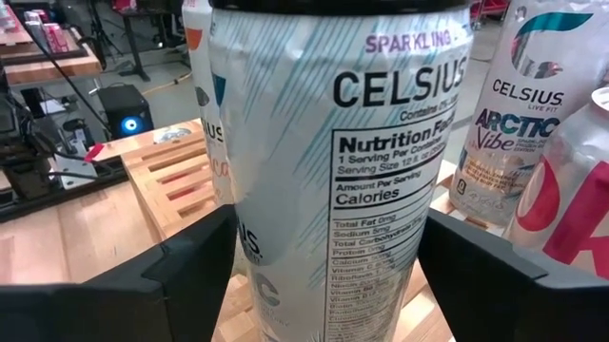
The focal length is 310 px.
**Question:** How far would the fingers have to move in a straight line to touch the Arctic Vibe can at (519, 124) (centimeters)?
**Answer:** 14.8 centimetres

